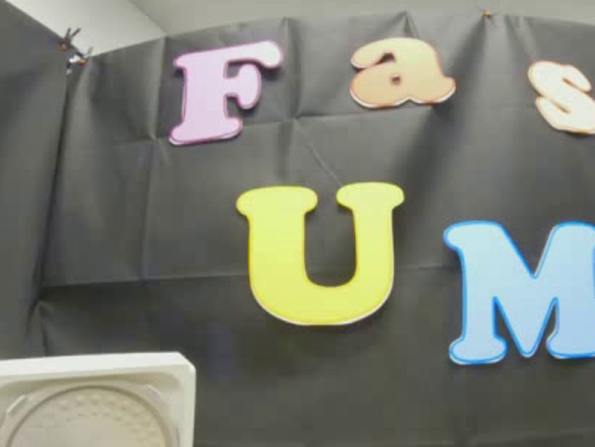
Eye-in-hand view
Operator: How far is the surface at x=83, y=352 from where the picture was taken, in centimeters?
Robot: ~99.0 centimeters
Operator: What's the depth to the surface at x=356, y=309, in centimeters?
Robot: ~90.8 centimeters
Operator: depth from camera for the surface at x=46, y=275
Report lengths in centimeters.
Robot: ~108.9 centimeters
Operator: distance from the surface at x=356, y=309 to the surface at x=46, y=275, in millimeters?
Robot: ~792 millimeters
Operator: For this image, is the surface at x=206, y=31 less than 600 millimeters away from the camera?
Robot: no
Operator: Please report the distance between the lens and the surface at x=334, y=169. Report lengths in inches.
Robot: ~40.7 inches
